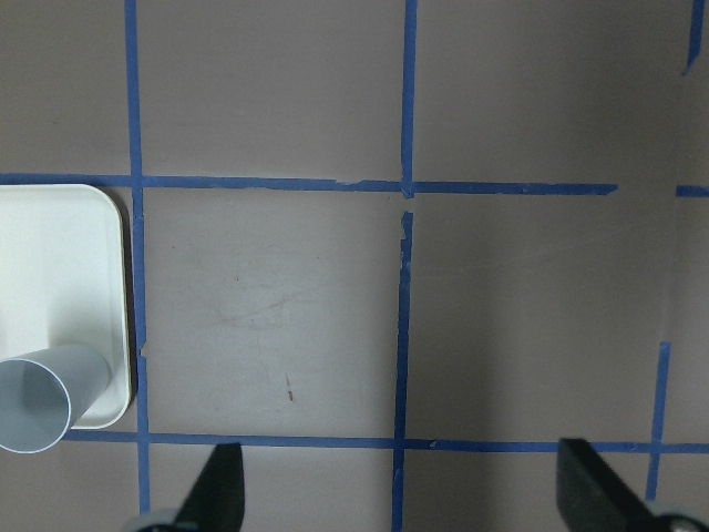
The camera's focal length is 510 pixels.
Q: Left or right of the claw is the cup?
A: Compared with the jaws, the cup is off to the left.
Q: Determine if the end effector, advanced 500 millimetres along its pointing direction, would still be short of the cup. True or false?
A: False.
